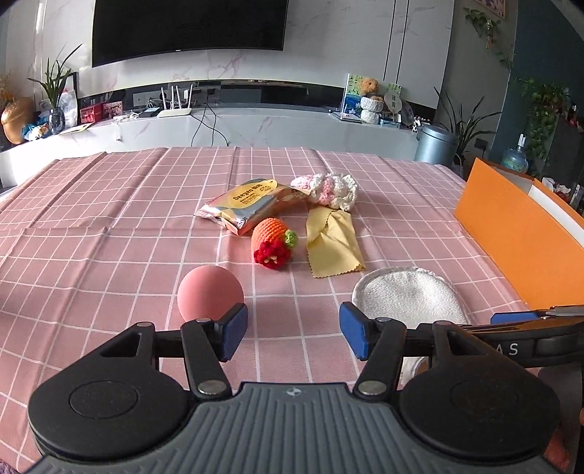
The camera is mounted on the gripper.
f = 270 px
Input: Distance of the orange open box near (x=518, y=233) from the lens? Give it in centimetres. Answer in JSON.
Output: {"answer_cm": 28.1}
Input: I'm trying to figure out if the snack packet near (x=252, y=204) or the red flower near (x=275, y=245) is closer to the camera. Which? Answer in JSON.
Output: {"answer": "red flower"}
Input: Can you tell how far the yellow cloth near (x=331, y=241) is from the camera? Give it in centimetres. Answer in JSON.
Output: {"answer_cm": 31.4}
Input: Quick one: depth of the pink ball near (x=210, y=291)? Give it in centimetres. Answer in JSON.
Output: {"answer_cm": 19.1}
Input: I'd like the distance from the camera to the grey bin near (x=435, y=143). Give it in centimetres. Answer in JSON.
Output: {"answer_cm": 135.7}
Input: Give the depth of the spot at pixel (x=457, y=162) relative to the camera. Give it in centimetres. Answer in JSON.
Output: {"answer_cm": 158.2}
